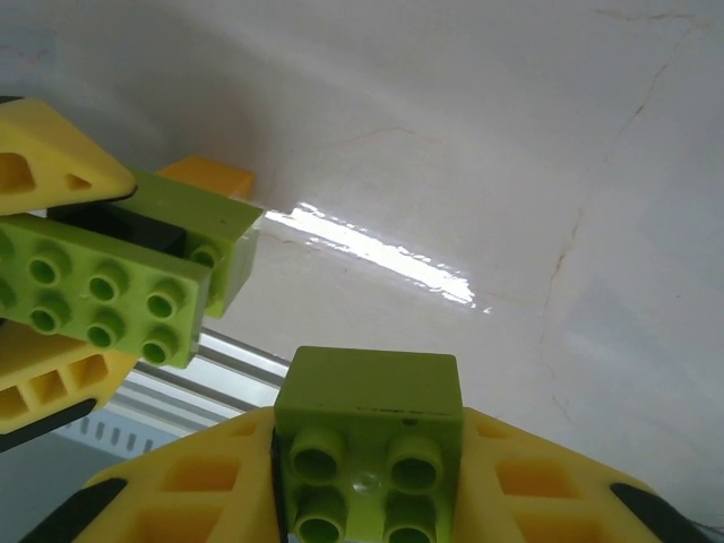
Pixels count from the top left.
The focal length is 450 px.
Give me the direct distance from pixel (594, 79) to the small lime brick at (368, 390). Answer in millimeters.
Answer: 176 millimeters
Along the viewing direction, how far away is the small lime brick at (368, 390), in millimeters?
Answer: 77 millimeters
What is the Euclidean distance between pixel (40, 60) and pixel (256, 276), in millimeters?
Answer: 138 millimeters
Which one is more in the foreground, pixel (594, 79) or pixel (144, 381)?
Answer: pixel (594, 79)
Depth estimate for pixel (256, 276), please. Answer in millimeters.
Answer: 238 millimeters
